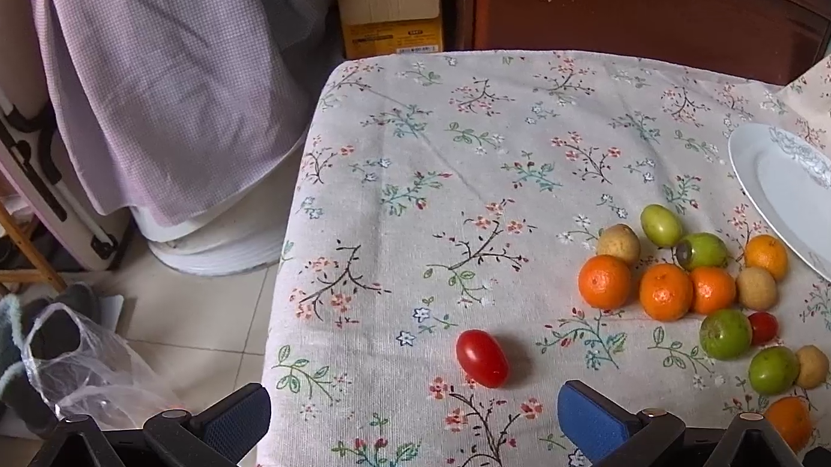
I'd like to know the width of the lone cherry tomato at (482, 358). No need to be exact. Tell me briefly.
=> The lone cherry tomato at (482, 358) measures 2 centimeters across.
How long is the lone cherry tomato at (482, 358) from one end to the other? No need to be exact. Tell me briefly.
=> The overall length of the lone cherry tomato at (482, 358) works out to 3 centimeters.
